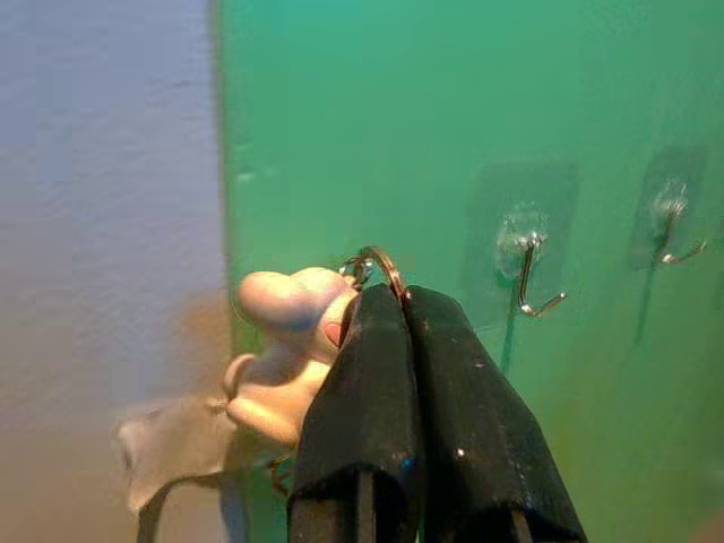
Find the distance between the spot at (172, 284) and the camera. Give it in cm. 11.9 centimetres
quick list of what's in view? black gripper jaws, pale charm on a metal ring, green panel, hooks, pale wall
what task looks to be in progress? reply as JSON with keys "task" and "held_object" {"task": "handling a keychain near wall hooks, likely hanging it up or taking it down", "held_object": "pale figure charm on a metal ring"}
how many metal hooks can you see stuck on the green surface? There are two metal hooks on it.
